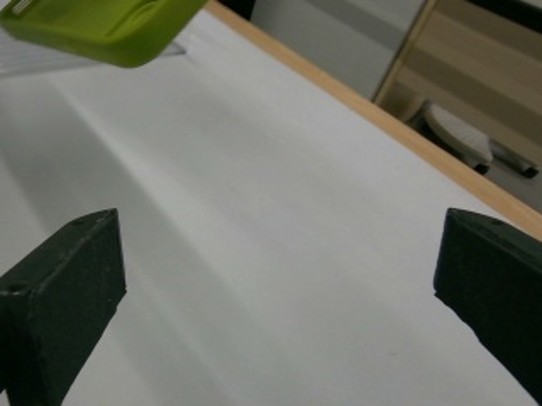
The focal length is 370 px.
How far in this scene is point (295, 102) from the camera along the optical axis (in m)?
0.407

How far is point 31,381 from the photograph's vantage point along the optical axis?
5.9 centimetres

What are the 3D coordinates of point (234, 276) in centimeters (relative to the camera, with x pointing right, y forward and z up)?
(-2.2, 22.1, -4.4)

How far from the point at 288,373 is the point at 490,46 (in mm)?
1375

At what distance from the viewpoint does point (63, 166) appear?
241 millimetres

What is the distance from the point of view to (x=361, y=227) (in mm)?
289

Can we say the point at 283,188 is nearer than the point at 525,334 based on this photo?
No

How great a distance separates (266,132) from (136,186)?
0.468 feet

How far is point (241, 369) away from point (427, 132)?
1964mm

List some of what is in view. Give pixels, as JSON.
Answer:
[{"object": "green case", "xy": [102, 26]}]

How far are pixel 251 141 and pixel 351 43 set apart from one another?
4.353 ft

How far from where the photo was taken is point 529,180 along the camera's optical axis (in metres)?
1.892

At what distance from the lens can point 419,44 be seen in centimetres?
135.7

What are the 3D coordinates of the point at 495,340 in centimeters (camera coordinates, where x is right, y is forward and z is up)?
(4.8, 8.2, -3.0)

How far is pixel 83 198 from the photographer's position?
22.8 cm

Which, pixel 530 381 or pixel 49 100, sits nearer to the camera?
pixel 530 381

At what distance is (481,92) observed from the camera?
1287 millimetres

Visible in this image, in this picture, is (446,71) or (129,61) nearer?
(129,61)
